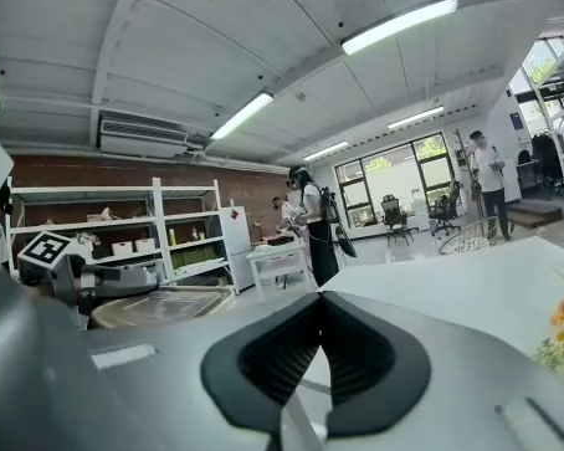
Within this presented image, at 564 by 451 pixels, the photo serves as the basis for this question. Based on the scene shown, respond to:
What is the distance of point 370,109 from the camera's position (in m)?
2.97

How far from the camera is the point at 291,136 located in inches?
151.39

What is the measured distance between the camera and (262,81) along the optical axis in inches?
81.67

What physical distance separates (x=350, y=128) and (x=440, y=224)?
298.3cm

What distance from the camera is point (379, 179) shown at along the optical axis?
418.3 centimetres

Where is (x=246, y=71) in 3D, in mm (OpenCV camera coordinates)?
(-507, -1809, 1855)

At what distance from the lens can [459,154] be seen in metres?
2.87

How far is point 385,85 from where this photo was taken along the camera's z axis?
2.22 metres

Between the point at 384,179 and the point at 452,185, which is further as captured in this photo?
the point at 384,179

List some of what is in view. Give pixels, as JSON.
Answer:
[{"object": "container", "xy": [158, 307]}]

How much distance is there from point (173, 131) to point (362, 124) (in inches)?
133.14

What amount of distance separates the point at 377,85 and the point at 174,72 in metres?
2.86

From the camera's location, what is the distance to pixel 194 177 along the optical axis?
3.66 meters

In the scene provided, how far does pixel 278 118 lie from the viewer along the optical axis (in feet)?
10.03

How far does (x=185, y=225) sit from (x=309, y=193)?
8.287 feet

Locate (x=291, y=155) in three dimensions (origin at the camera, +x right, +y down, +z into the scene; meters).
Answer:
(0.199, -1.760, 4.588)

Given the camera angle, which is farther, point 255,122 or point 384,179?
point 384,179

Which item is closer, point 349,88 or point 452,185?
point 349,88
